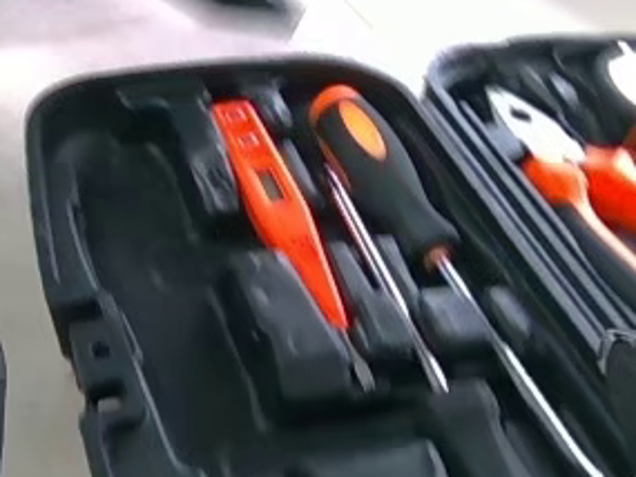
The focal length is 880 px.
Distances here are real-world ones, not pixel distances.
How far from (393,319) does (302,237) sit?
1.50 inches

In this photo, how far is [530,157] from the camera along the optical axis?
0.31 metres

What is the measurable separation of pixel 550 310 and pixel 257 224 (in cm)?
8.8

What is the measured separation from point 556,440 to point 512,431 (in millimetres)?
11

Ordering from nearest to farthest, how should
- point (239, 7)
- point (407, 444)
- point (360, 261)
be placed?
point (407, 444)
point (360, 261)
point (239, 7)

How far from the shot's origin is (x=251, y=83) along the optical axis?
31.2cm

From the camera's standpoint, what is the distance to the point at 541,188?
11.50 inches

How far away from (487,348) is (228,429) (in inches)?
2.96

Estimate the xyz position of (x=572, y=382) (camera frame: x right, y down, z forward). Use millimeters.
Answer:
(68, 39, 245)

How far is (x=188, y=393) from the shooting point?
0.765 ft

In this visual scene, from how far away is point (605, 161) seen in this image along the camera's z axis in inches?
11.88

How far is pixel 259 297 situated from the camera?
0.24 meters

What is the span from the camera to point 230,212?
274mm

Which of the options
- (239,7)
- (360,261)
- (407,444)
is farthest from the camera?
(239,7)

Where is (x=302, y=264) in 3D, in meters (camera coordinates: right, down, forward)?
(-0.005, 0.008, 0.257)

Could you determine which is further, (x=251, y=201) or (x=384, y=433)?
(x=251, y=201)

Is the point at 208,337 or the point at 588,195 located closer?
the point at 208,337

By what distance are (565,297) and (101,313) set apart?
12.8 centimetres

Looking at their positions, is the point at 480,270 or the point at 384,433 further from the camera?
the point at 480,270

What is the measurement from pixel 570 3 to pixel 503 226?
0.22 meters

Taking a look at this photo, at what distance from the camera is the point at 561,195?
0.29 meters

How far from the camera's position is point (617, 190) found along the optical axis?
11.63 inches

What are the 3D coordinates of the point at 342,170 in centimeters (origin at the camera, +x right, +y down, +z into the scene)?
(0.8, -2.2, 29.1)
